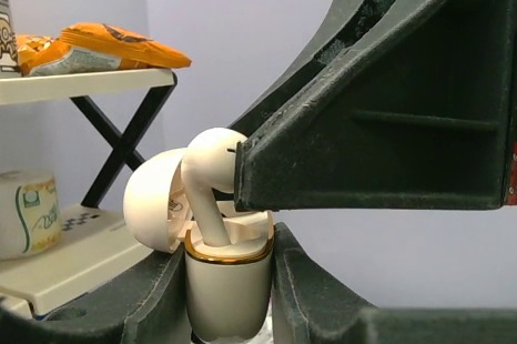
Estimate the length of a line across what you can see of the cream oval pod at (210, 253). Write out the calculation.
True span ≈ 5.3 cm
Edges: (175, 149), (240, 343)
Span in pixels = √((240 - 175)² + (343 - 149)²) = 205 px
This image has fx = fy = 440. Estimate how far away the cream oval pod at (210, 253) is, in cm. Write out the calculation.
Depth = focal length · true span / span in pixels = 440 · 5.3 / 205 = 11.4 cm
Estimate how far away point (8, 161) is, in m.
0.663
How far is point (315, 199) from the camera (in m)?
0.103
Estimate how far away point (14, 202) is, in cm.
50.7
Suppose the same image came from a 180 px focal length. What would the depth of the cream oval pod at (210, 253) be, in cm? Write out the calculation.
Depth = focal length · true span / span in pixels = 180 · 5.3 / 205 = 4.7 cm
